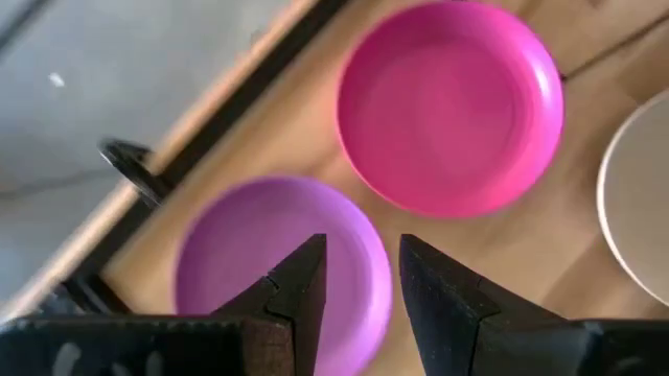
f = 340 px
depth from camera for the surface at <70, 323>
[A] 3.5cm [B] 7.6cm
[A] 3.5cm
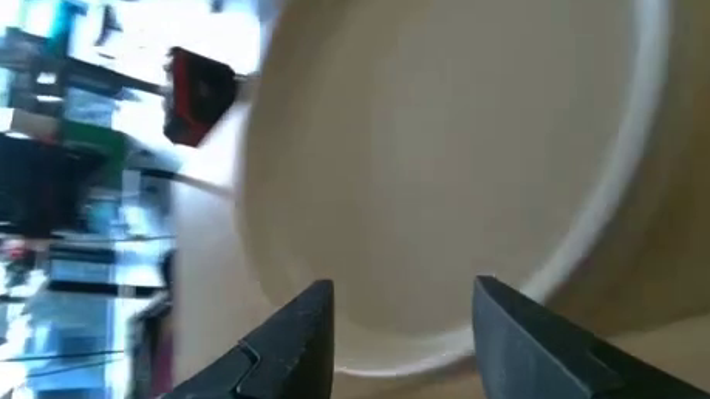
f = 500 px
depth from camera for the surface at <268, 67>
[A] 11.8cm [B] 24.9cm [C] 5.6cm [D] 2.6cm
[B] 24.9cm
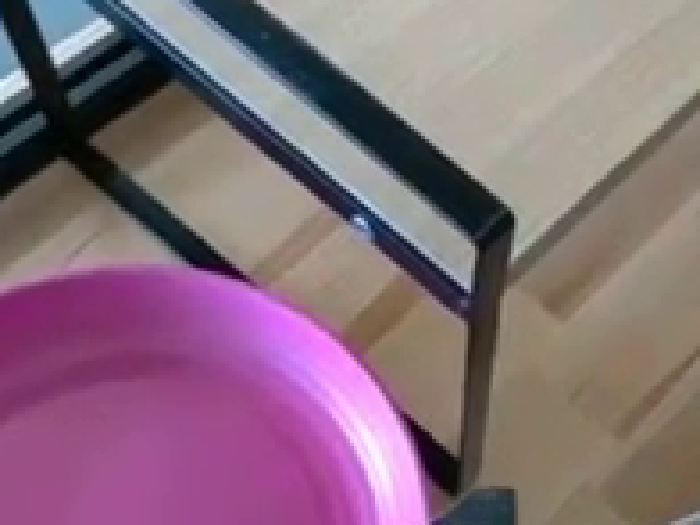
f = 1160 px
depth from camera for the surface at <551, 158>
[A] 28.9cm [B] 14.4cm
[A] 28.9cm
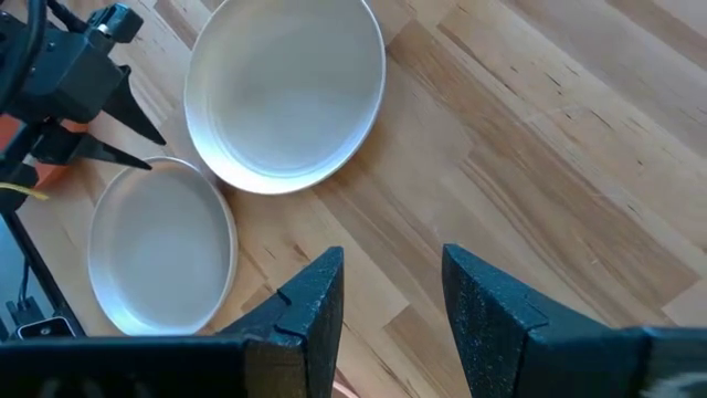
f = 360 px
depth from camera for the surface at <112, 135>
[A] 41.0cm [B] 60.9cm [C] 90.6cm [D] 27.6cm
[A] 41.0cm
